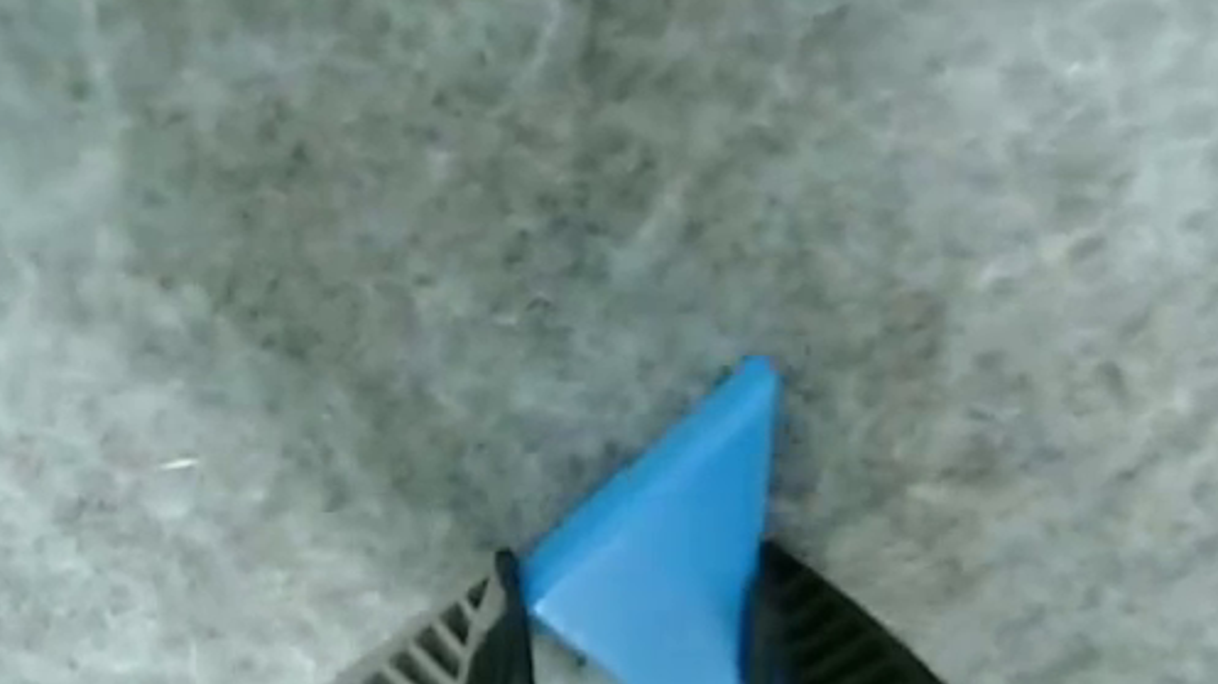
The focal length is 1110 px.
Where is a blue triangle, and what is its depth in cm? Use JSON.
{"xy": [662, 543], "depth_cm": 11.4}
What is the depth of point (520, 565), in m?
0.122
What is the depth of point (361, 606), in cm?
12.5
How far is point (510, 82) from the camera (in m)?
0.101
